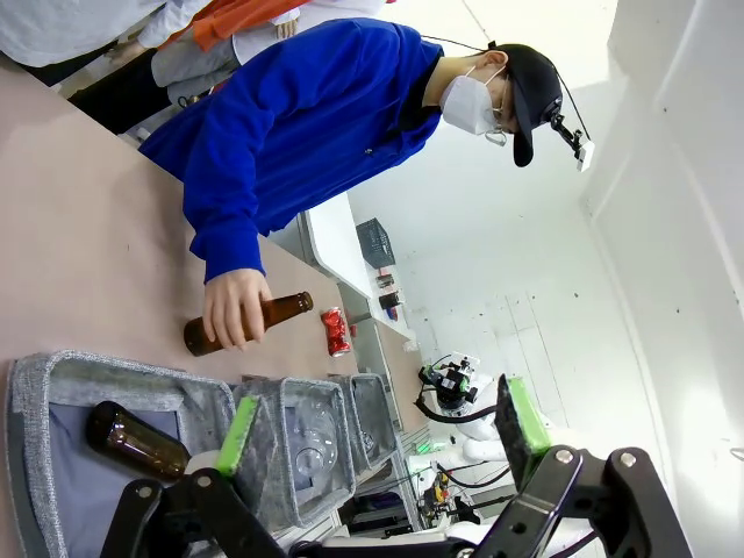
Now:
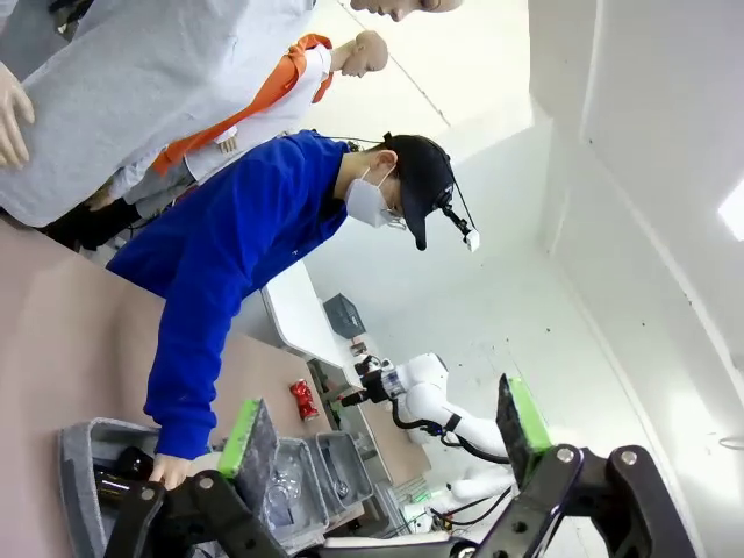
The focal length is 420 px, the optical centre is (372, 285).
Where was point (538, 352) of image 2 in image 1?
[562, 317]
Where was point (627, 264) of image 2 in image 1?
[676, 245]
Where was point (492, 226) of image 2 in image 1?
[538, 179]
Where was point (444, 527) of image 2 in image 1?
[445, 484]
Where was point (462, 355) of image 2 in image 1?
[484, 304]
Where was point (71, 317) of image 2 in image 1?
[56, 193]
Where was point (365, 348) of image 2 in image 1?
[392, 281]
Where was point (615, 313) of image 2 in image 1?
[650, 293]
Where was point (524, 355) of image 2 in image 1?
[548, 316]
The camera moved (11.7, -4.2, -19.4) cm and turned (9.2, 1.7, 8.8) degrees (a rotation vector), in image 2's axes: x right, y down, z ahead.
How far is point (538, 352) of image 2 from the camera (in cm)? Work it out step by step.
Match in image 1: (562, 317)
Lens distortion: too large to triangulate
Depth ≈ 355.8 cm
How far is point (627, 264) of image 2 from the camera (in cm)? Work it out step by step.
Match in image 1: (676, 245)
Lens distortion: too large to triangulate
Depth ≈ 236.2 cm
